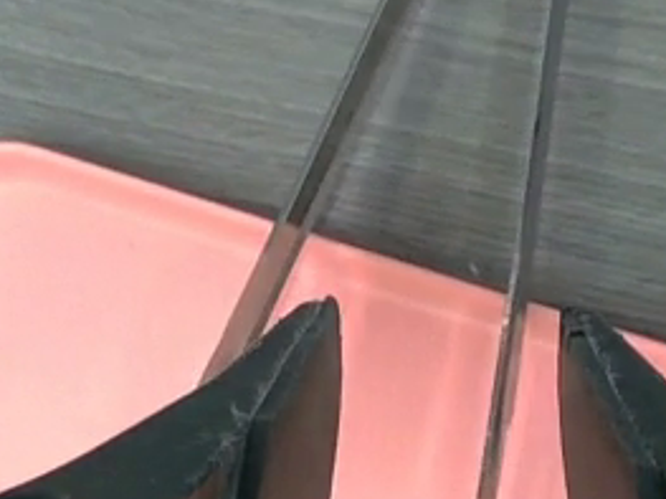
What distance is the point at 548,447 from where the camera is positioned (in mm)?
230

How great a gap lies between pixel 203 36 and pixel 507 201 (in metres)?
0.088

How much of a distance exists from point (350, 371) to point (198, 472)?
156mm

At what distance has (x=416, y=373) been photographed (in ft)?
0.779

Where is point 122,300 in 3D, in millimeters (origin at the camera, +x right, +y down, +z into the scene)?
(-51, 12, 253)

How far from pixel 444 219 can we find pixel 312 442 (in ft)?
0.422

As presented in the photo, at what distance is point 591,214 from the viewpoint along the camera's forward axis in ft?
0.772

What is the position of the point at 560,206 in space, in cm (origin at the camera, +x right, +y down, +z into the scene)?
(5.6, -1.0, 23.7)

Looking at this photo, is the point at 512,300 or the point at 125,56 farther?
the point at 125,56

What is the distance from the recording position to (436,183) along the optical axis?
243 mm

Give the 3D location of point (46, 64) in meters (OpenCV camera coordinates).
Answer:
(-0.073, -0.048, 0.266)

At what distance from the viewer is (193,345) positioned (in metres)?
0.249

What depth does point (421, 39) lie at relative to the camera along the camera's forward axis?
0.247m

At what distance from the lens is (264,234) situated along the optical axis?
24.5 centimetres

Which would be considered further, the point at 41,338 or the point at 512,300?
the point at 41,338

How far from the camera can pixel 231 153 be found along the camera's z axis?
0.834 feet

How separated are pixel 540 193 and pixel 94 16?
0.124 meters

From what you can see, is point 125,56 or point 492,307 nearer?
point 492,307

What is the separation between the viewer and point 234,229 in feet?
0.808

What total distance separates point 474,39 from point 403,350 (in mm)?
79
